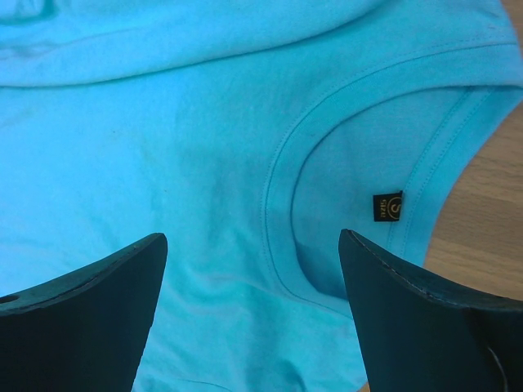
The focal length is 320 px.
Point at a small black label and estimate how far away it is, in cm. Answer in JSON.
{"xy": [387, 204], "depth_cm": 19.0}
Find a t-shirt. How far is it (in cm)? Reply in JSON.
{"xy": [239, 128], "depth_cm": 20.3}
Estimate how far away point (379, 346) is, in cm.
10.1
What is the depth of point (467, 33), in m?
0.148
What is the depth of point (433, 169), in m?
0.179
